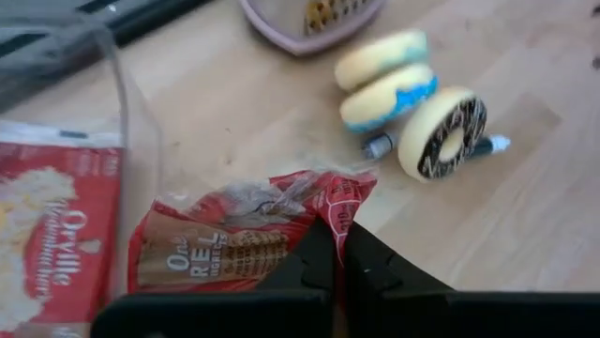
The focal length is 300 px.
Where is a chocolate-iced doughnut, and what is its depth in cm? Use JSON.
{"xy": [442, 131], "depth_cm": 23.2}
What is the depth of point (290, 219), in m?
0.114
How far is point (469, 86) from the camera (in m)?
0.323
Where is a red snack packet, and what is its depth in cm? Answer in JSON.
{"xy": [59, 164], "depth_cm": 23.2}
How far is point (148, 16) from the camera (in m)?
0.303
